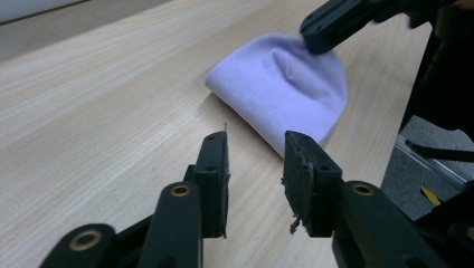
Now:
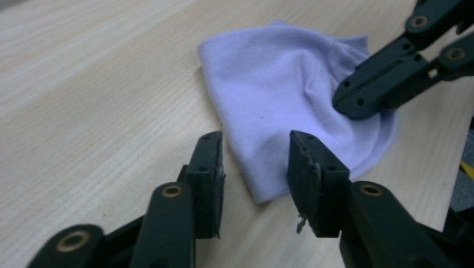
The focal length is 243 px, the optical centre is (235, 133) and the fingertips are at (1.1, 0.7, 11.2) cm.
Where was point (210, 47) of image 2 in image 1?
[215, 77]
